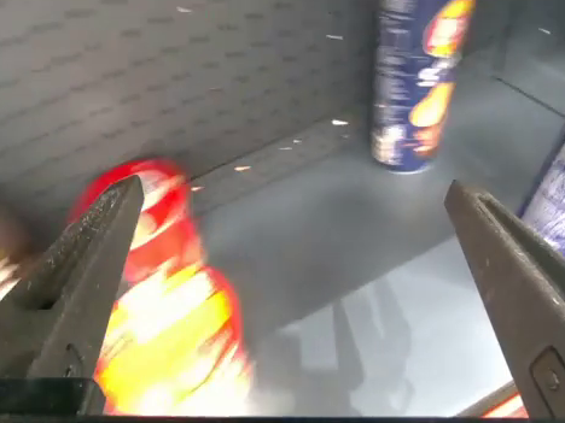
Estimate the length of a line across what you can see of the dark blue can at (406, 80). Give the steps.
Physical span ≈ 6.9 cm
Edges: (376, 79), (453, 82)
Span in pixels = √((453 − 376)² + (82 − 79)²) = 77 px
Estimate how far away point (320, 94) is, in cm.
41.9
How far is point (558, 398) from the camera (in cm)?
7.3
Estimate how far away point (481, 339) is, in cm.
32.2
